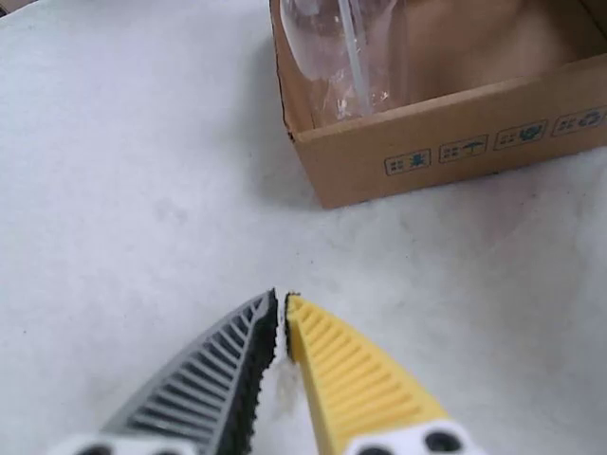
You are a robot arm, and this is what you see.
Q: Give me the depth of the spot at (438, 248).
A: 18.4 centimeters
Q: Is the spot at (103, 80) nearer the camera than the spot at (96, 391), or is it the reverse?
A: The spot at (96, 391)
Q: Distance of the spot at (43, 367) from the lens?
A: 21.7 centimeters
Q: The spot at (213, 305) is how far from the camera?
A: 20.4 centimeters
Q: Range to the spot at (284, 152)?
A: 23.8 centimeters
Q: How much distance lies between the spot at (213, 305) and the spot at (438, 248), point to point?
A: 10.7 centimeters
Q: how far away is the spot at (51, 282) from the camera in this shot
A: 24.4 centimeters
